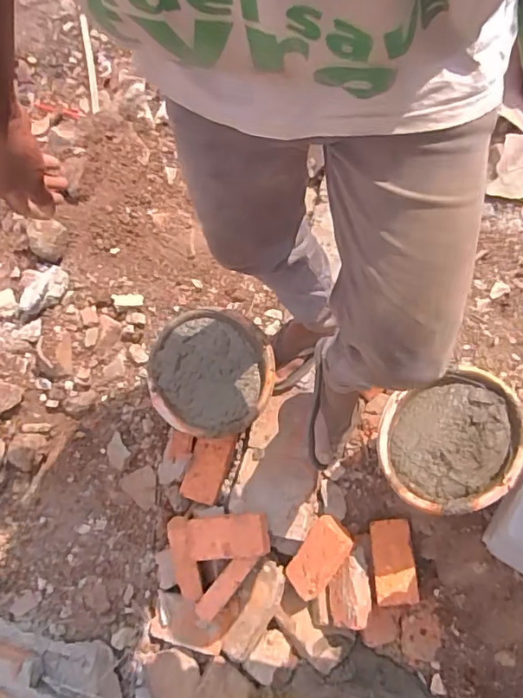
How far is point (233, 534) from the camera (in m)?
1.03
